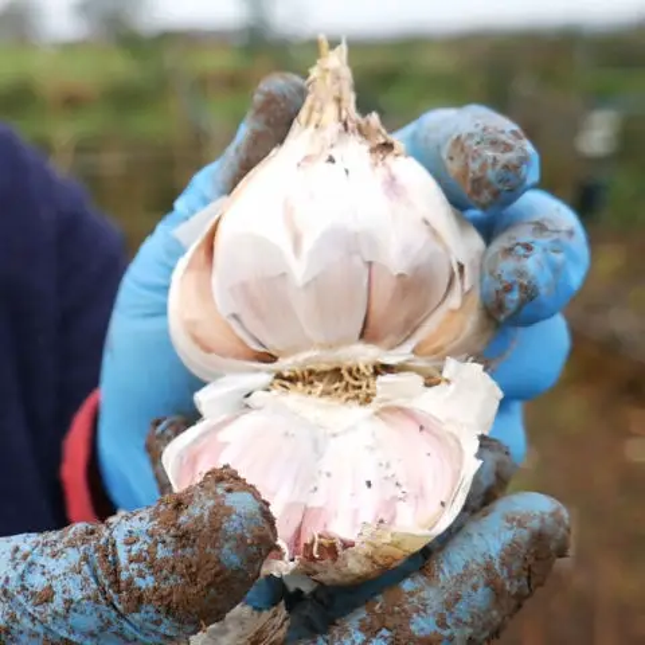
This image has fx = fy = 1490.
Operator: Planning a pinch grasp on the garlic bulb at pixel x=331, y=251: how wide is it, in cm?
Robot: roughly 6.3 centimetres
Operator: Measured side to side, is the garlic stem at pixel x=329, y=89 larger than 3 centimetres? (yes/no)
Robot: no
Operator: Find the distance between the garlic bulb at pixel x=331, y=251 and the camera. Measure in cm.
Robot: Around 29.7 centimetres.
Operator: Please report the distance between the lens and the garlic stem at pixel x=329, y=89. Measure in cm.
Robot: Looks like 31.5 centimetres.
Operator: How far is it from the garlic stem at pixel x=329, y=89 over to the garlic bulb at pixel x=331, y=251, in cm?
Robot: About 3.9 centimetres.
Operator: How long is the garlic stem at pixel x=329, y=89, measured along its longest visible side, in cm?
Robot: Best guess, 1.8 centimetres.
